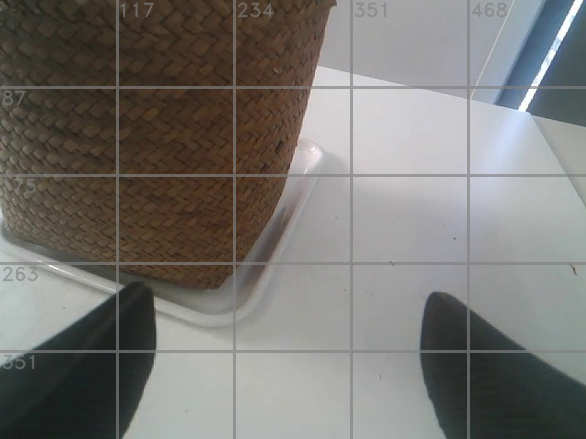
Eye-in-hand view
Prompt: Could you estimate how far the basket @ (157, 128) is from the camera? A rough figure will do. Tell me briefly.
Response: The distance from the camera to the basket @ (157, 128) is 22 centimeters.

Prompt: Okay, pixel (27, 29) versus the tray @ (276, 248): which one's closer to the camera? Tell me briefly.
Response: Out of pixel (27, 29) and the tray @ (276, 248), closest to the camera is pixel (27, 29).

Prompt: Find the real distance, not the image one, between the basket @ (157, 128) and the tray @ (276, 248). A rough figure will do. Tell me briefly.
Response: The estimated distance from the tray @ (276, 248) to the basket @ (157, 128) is 17 centimeters.

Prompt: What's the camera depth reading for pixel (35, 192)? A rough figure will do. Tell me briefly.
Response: From where the picture was taken, pixel (35, 192) is about 26 centimeters away.

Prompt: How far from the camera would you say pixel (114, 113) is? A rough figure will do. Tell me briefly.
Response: Pixel (114, 113) has a depth from the camera of 21 centimeters.

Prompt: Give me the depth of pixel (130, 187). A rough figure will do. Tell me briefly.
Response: In this image, the depth of pixel (130, 187) is roughly 24 centimeters.

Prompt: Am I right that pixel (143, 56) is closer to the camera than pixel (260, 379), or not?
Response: Yes.

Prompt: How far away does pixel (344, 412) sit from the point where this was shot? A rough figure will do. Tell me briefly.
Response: In this image, the depth of pixel (344, 412) is roughly 26 centimeters.

